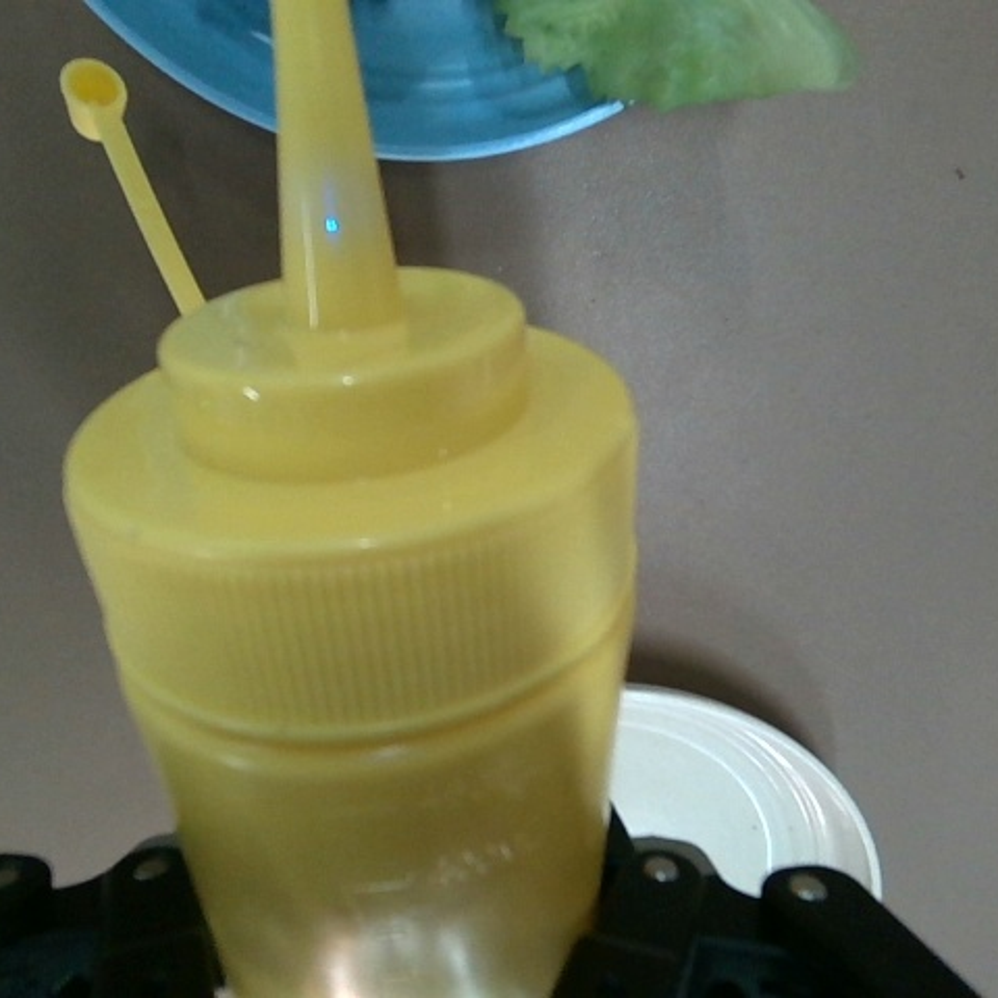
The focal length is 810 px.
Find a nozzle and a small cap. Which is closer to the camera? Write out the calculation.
Nozzle: pixel (314, 82), depth ≈ 14.1 cm
Small cap: pixel (707, 778), depth ≈ 26.9 cm
Comparison: 14.1 < 26.9
Closer to the camera: nozzle
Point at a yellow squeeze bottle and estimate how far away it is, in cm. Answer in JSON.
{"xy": [352, 518], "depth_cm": 6.5}
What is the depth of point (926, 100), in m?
0.210
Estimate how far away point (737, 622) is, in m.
0.263
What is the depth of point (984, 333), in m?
0.232
